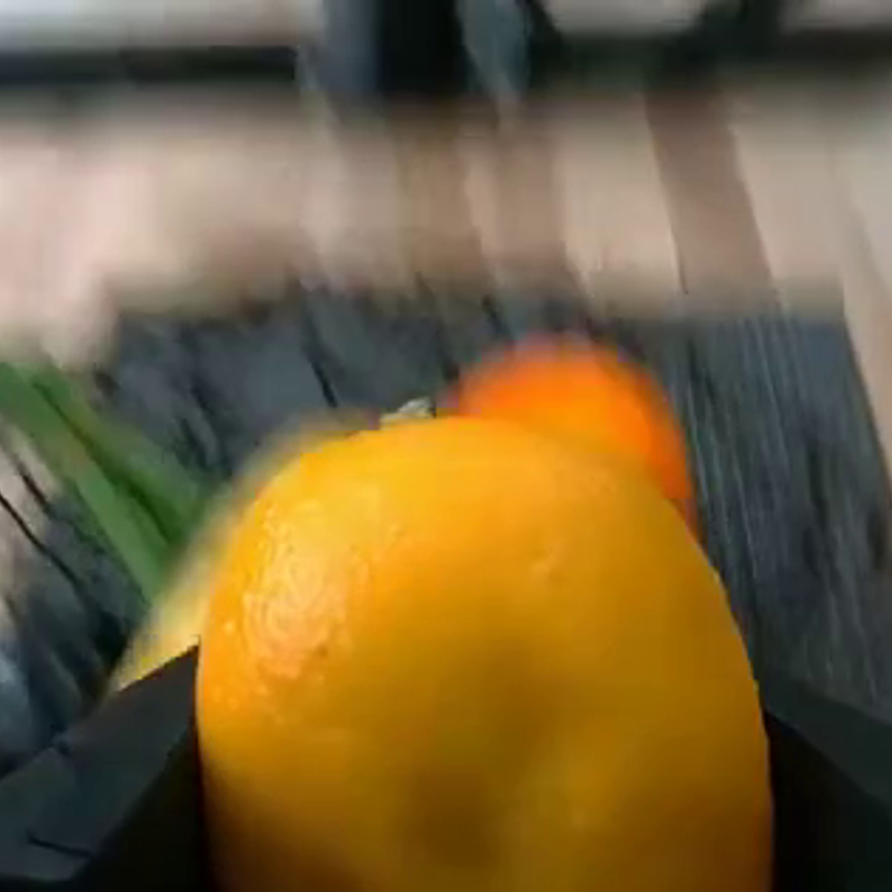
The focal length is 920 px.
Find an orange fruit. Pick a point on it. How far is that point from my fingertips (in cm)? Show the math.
Where the fingertips would meet: pixel (481, 677), depth ≈ 11.0 cm
Orange fruit: pixel (482, 712), depth ≈ 7.2 cm
Forward = object depth - fingertip depth = 7.2 - 11.0 = -3.8 cm
Right of the fingertips ≈ -0.3 cm
Down from the fingertips ≈ -0.4 cm
Distance = sqrt(forward^2 + right^2 + down^2) = sqrt((-3.8)^2 + (-0.3)^2 + (-0.4)^2) = 3.8 cm
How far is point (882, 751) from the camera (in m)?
0.073
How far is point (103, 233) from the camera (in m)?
0.507
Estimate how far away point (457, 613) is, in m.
0.073
